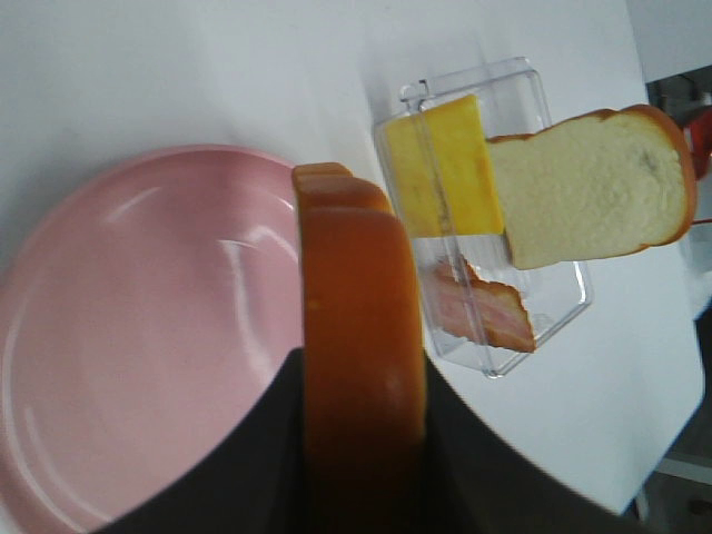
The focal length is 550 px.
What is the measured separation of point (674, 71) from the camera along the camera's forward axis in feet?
1.976

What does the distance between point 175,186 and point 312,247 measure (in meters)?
0.205

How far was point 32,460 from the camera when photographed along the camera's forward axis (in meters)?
0.229

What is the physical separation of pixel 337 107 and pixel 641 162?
198 mm

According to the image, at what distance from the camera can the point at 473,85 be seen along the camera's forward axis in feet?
1.335

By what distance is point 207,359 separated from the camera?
0.935 ft

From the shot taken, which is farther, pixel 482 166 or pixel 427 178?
pixel 427 178

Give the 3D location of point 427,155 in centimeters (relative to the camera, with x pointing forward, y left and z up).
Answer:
(33.5, -4.5, 5.4)

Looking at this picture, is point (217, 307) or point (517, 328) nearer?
point (217, 307)

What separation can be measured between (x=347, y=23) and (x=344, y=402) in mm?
334

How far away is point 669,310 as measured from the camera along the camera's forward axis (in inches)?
24.48

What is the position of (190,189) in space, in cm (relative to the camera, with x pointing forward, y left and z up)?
(28.1, 8.3, 2.7)

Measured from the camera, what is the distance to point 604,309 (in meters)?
0.539

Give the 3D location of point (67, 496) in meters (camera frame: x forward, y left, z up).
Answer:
(0.238, 0.123, -0.109)

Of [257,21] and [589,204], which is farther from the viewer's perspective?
[589,204]

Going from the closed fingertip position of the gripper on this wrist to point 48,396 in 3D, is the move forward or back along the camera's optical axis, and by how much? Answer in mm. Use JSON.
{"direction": "forward", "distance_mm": 117}

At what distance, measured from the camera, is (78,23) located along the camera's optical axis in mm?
268

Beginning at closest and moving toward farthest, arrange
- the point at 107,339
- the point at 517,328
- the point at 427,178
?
the point at 107,339 → the point at 517,328 → the point at 427,178

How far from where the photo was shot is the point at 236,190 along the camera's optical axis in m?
0.294

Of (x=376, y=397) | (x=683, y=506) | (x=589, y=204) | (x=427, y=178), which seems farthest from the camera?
(x=683, y=506)

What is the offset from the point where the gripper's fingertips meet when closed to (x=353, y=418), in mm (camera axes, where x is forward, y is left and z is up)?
(-40, 0, 6)

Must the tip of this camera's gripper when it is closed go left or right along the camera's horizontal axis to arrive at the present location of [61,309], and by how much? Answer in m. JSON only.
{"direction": "left", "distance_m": 0.128}

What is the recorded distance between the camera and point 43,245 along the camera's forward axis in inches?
9.08

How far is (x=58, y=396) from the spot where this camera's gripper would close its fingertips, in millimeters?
179

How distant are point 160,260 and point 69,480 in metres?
0.103

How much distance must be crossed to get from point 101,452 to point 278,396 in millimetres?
198

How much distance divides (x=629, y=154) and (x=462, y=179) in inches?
4.84
